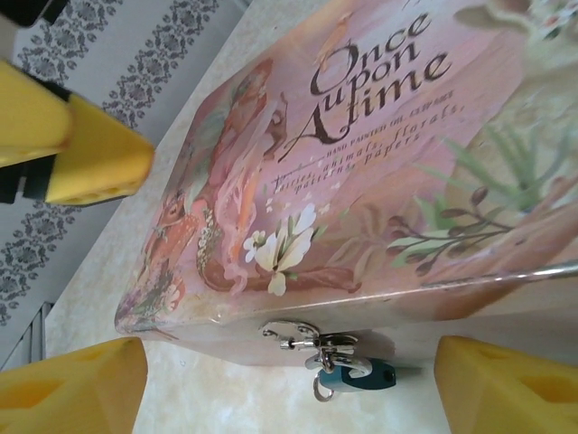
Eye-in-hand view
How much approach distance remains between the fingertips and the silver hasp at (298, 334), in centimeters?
~1.7 centimeters
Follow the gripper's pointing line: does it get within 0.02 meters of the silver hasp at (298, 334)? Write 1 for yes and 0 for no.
1
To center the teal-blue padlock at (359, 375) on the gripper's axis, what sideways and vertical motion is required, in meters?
0.027 meters right / 0.043 meters down
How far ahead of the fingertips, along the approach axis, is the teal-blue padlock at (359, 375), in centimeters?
~3.0 centimeters
